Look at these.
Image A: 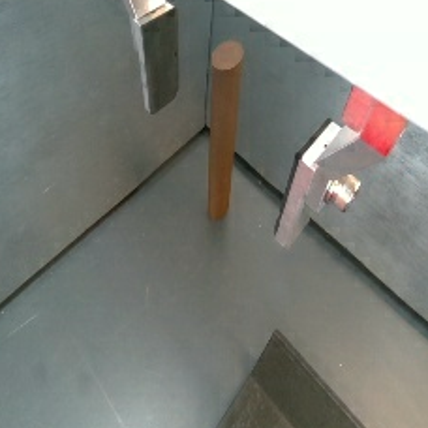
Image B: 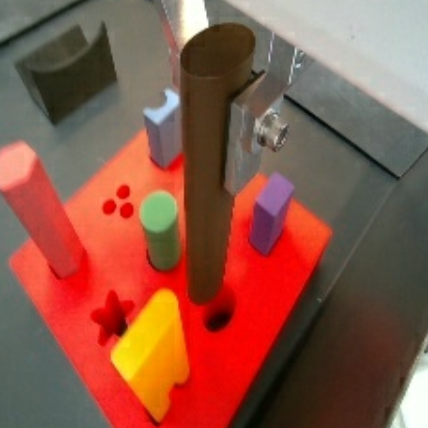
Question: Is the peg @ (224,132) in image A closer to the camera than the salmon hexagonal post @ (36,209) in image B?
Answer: No

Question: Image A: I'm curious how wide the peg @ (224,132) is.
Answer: 24 mm

